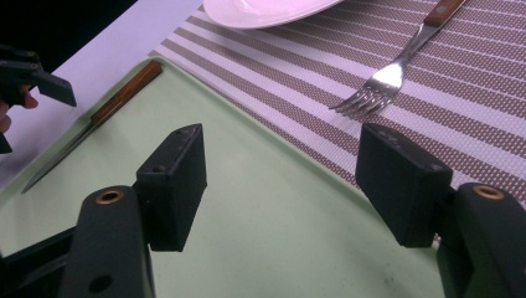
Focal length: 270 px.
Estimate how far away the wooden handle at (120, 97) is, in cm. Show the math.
Physical size ≈ 9.8 cm
Endpoints: (92, 123), (159, 64)
Apparent size = √((159 - 92)² + (123 - 64)²) = 89 px
Distance from the camera = focal length · physical size / apparent size = 270 · 9.8 / 89 = 29.7 cm
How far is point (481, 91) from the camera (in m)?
0.16
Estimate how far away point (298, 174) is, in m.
0.18
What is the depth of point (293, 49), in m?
0.25
